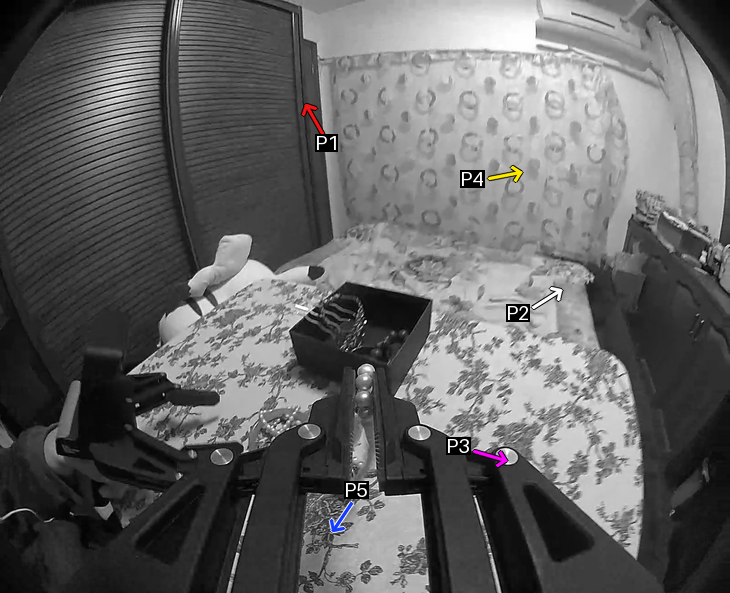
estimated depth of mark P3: 63 mm
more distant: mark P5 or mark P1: Mark P1
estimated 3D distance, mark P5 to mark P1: 1554 mm
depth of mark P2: 961 mm
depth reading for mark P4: 1587 mm
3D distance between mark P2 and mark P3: 1191 mm
